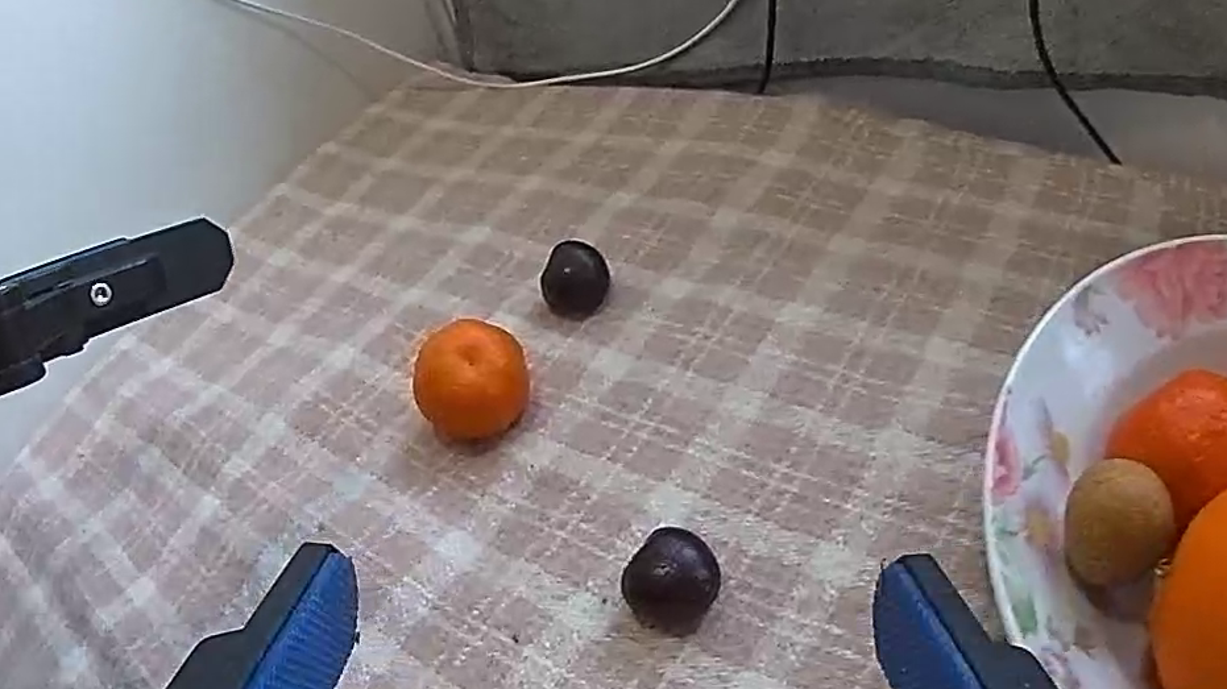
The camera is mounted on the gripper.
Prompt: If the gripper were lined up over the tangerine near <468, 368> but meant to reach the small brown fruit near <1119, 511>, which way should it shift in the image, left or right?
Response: right

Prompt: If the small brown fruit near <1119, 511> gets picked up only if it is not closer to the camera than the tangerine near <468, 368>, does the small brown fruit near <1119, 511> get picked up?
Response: no

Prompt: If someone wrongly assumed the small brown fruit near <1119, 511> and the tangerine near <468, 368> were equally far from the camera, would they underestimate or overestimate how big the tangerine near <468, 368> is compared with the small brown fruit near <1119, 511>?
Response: underestimate

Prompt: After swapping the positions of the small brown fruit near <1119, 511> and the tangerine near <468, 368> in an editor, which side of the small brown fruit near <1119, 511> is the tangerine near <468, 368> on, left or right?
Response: right

